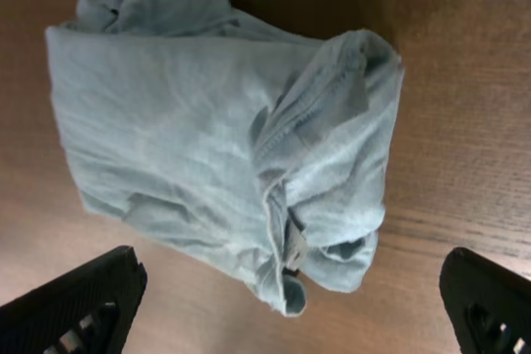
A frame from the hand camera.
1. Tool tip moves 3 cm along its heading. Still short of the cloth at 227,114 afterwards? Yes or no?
Yes.
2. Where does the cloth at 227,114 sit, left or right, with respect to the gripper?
Left.
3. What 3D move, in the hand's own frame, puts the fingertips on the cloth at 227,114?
Left: 3.1 cm, up: 3.4 cm and forward: 8.1 cm.
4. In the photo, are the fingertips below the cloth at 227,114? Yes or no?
Yes.
